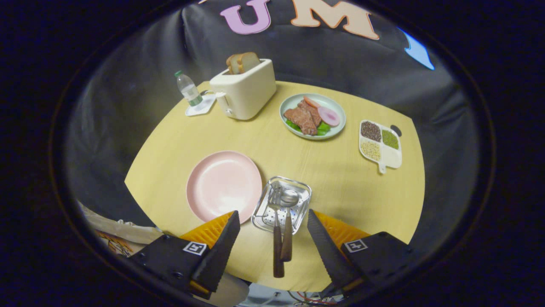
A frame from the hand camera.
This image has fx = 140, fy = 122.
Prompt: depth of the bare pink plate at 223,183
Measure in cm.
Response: approximately 33.4 cm

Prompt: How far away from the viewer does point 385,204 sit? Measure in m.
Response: approximately 0.259 m

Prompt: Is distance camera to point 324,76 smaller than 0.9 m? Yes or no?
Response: yes

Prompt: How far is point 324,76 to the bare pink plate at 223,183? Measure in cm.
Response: approximately 65.9 cm

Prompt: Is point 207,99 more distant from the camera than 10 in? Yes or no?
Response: yes

